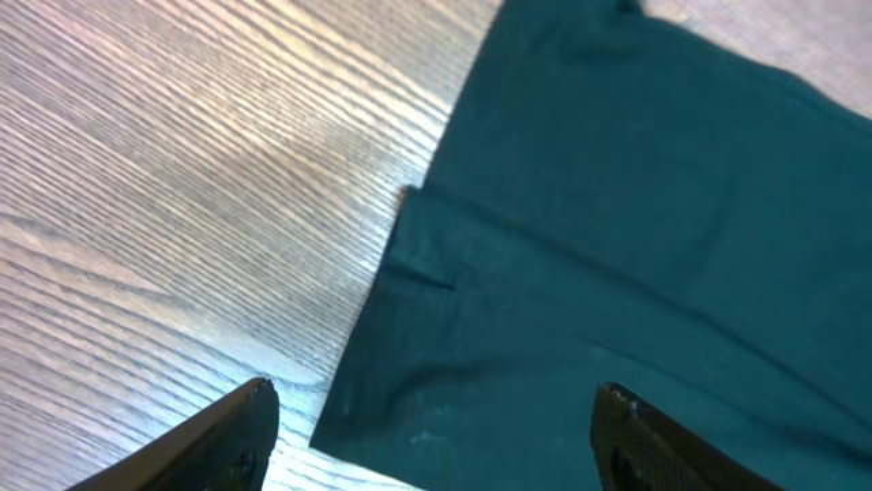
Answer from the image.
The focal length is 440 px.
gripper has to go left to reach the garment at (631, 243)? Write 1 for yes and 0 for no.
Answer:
0
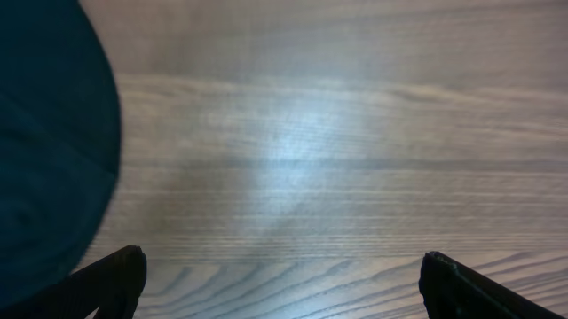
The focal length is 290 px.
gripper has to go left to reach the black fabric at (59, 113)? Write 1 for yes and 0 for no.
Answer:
1
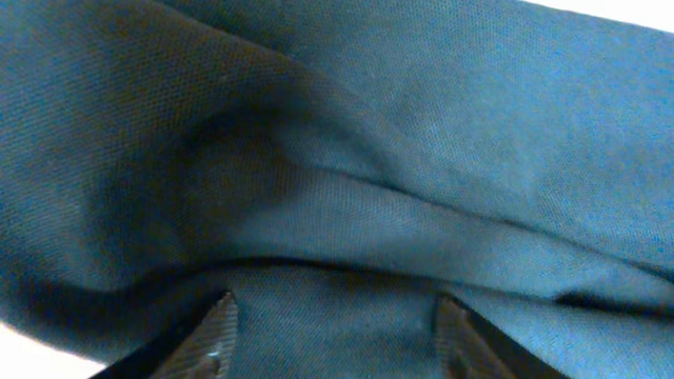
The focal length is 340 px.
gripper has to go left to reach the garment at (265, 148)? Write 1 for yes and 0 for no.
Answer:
1
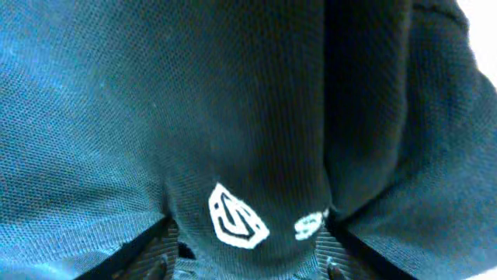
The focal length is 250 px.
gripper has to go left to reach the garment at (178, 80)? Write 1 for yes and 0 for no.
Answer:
1
